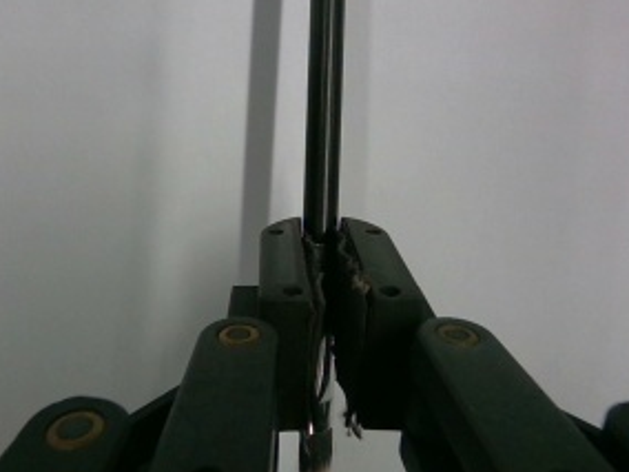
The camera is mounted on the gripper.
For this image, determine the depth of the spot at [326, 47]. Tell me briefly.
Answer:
Somewhere near 9.0 centimeters.
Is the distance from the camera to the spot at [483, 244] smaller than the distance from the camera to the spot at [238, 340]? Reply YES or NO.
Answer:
NO
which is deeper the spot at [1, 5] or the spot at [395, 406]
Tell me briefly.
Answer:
The spot at [1, 5], I'd say.
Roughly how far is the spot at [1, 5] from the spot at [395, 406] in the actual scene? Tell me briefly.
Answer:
Roughly 13.9 centimeters.
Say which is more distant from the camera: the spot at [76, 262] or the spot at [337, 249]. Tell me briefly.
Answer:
The spot at [76, 262], it's more distant.
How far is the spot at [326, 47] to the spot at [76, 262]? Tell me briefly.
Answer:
My estimate is 9.0 centimeters.
